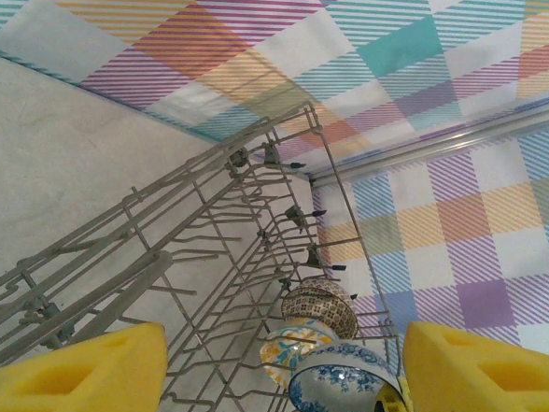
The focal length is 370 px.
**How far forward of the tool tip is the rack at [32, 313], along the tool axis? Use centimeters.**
About 15 centimeters

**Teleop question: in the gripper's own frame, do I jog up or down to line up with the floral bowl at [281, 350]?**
Down

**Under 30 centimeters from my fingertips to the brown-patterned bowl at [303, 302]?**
No

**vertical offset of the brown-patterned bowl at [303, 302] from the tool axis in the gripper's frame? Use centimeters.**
28 centimeters down

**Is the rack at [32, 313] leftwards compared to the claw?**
Yes

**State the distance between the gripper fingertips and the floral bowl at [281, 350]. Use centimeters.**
About 40 centimeters

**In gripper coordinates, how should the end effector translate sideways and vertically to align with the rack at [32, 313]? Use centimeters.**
19 centimeters left; 13 centimeters down

